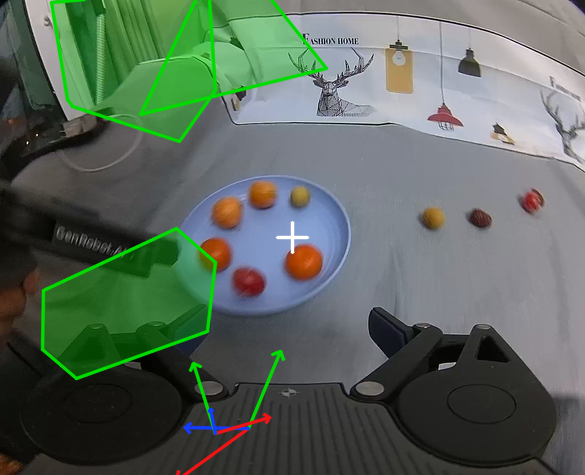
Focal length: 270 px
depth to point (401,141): 0.43 m
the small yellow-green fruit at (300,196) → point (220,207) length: 0.10 m
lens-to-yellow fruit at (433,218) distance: 0.30 m
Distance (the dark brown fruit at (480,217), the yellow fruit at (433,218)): 0.07 m
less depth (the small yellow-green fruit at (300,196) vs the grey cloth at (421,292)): the grey cloth
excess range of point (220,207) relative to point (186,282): 0.06 m
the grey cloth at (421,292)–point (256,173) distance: 0.30 m
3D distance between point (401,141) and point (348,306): 0.33 m
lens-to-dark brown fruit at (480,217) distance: 0.29 m
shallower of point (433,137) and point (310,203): point (310,203)
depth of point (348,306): 0.26 m
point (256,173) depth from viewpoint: 0.42 m
